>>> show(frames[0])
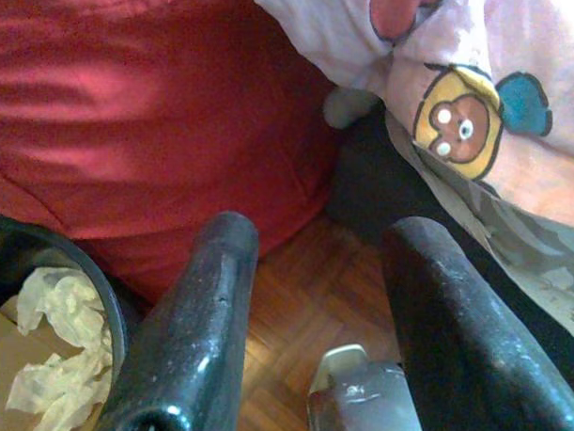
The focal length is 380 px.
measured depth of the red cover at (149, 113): 11.6 in
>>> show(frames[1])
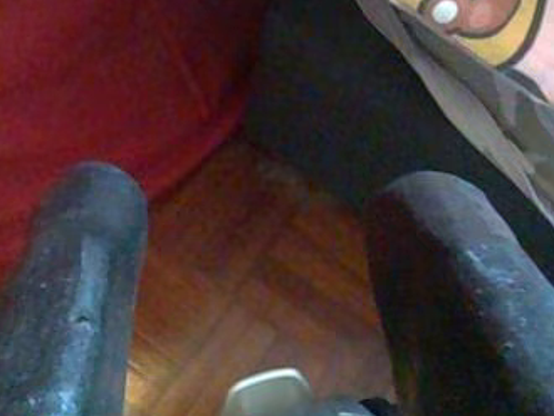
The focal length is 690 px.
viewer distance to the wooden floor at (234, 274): 23.8 in
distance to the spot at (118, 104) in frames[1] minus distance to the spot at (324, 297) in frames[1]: -5.2 in
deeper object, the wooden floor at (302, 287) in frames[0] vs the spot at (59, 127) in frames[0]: The wooden floor at (302, 287) in frames[0]
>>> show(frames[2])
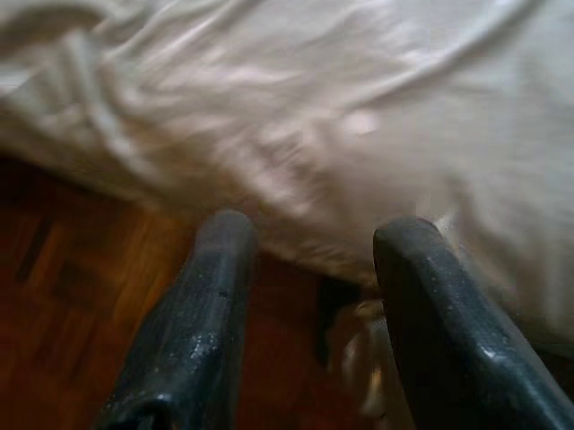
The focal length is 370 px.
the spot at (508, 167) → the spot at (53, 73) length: 13.8 in
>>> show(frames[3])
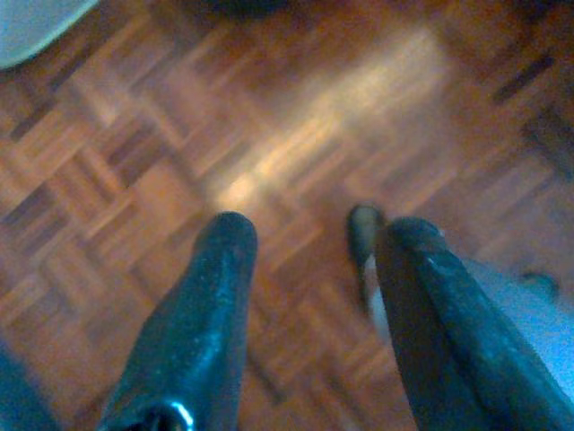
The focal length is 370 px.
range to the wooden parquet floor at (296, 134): 25.7 in
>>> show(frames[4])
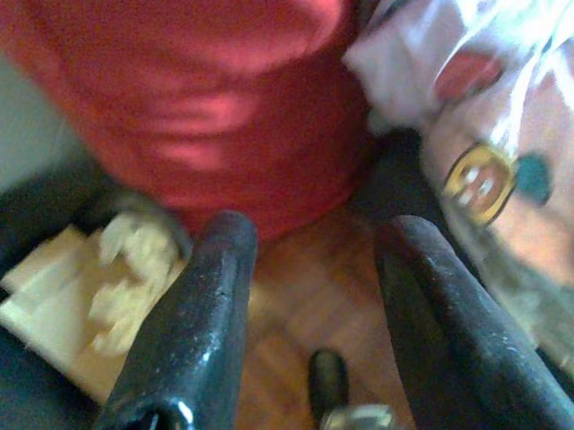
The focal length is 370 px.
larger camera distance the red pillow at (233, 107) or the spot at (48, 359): The spot at (48, 359)
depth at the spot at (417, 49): 11.7 in
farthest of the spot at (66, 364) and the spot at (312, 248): The spot at (312, 248)
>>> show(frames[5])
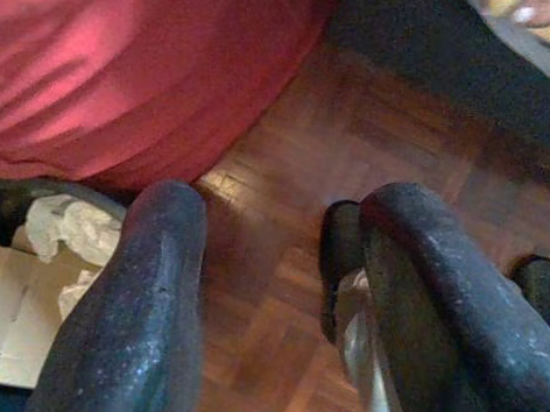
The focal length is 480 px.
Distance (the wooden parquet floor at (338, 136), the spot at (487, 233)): 9.5 in
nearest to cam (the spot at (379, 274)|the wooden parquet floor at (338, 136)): The spot at (379, 274)
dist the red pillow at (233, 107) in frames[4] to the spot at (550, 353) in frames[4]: 20.4 in
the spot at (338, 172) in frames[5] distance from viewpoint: 25.4 in
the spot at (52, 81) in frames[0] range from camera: 8.9 in
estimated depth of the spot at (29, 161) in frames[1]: 16.9 in
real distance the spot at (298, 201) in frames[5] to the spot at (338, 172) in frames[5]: 2.6 in
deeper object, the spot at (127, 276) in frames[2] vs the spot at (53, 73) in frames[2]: The spot at (127, 276) in frames[2]
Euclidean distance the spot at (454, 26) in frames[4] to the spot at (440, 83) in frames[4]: 1.9 in
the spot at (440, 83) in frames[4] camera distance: 12.6 in
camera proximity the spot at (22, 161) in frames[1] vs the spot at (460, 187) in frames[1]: The spot at (460, 187) in frames[1]
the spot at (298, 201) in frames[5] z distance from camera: 25.5 in
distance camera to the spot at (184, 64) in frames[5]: 13.9 in
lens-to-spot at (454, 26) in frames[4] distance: 11.1 in
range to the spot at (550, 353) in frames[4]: 19.0 in
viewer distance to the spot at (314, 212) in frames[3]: 25.9 in
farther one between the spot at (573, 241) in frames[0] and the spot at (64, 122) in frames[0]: The spot at (573, 241) in frames[0]
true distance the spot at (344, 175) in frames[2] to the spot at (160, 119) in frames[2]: 5.7 in
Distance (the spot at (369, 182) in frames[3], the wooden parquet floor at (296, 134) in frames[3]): 6.1 in
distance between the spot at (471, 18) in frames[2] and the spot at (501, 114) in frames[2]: 3.0 in
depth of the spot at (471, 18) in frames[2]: 10.6 in
